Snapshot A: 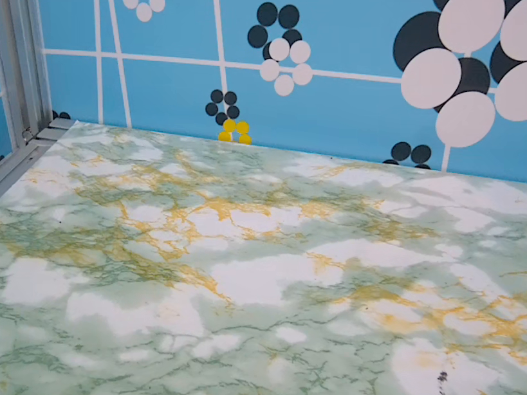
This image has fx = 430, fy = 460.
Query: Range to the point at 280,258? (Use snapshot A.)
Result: Roughly 324 mm.
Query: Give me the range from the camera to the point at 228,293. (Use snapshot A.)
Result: About 285 mm.
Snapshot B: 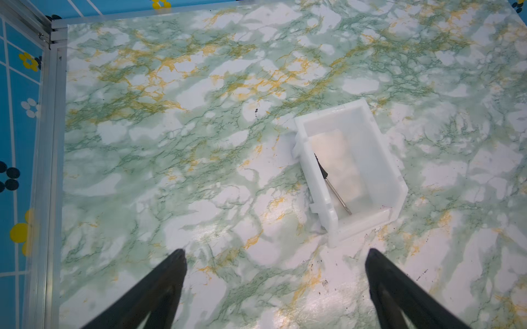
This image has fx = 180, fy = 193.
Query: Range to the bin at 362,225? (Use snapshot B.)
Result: I'd say 272 mm.
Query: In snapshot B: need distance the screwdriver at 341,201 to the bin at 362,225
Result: That's roughly 52 mm.
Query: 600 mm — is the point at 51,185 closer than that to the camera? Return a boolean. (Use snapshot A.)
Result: True
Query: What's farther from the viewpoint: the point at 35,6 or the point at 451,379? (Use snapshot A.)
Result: It's the point at 35,6.
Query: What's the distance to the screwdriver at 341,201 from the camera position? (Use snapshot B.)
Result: 316 mm, roughly.
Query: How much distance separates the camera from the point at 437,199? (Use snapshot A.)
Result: Roughly 426 mm.
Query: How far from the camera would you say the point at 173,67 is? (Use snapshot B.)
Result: The camera is 362 mm from the point at 173,67.
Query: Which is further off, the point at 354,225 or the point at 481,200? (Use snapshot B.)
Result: That's the point at 481,200.
